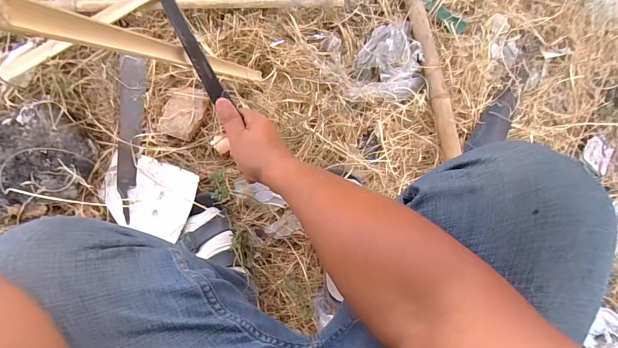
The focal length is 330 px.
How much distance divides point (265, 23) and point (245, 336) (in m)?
0.573

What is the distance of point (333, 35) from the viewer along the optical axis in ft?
2.228

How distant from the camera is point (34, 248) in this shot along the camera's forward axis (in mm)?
235

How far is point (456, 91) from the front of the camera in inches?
26.27

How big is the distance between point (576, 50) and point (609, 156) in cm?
24.5

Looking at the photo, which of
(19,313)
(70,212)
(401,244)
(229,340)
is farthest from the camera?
(70,212)

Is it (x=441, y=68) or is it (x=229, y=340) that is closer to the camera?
(x=229, y=340)

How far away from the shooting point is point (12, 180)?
0.539 m

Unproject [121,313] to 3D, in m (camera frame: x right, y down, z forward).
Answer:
(-0.137, 0.102, 0.241)

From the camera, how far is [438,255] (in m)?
0.243

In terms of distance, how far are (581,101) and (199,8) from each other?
809mm

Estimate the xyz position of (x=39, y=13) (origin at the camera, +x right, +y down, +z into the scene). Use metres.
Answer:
(-0.211, -0.126, 0.258)

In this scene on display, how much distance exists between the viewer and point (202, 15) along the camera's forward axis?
649 mm

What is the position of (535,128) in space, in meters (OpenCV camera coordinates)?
(0.470, -0.094, 0.684)

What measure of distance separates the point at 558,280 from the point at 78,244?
1.210 feet

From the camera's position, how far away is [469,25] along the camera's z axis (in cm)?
69.5

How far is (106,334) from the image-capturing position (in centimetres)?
23.2

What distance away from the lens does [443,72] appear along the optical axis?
2.219 ft

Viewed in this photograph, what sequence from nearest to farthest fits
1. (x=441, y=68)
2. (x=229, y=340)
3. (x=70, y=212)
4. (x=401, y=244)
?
(x=401, y=244)
(x=229, y=340)
(x=70, y=212)
(x=441, y=68)

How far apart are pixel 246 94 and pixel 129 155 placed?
9.66 inches

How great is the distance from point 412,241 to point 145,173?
1.748 ft

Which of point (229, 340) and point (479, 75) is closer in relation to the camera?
point (229, 340)

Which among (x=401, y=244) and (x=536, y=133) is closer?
(x=401, y=244)
